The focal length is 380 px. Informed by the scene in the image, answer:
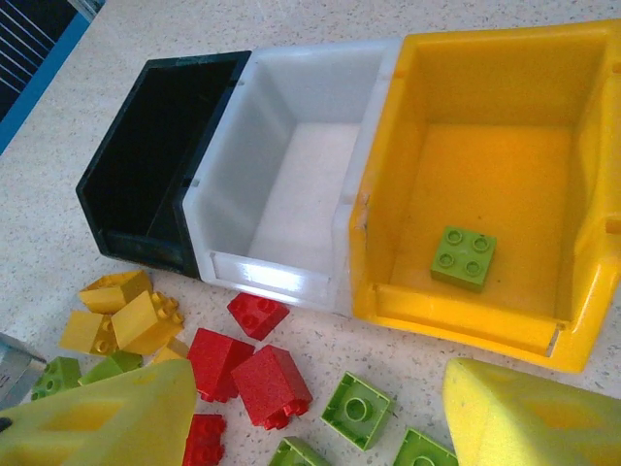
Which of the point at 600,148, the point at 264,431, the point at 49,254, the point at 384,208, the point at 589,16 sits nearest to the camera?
the point at 600,148

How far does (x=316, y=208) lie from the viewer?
12.23 inches

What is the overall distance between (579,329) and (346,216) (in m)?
0.122

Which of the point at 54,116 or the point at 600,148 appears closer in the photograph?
the point at 600,148

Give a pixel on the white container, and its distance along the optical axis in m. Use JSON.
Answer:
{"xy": [291, 194], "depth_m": 0.326}

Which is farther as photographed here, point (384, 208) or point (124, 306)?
point (124, 306)

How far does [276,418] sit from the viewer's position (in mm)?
234

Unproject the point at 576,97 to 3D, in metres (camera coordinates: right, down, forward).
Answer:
(0.167, -0.088, 0.237)

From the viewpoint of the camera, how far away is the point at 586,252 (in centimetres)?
17.4

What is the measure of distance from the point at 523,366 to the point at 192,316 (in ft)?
0.790

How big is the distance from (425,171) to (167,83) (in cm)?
25.4

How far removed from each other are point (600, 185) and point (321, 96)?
0.210 m

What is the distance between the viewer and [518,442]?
6.0cm

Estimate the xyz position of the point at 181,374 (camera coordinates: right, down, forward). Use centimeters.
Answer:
(-2.9, 3.1, 8.6)

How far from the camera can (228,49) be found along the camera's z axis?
45.2 cm

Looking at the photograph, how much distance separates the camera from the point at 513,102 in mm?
256

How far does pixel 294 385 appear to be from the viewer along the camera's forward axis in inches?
9.35

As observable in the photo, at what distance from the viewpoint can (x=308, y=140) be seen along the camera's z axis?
13.51 inches
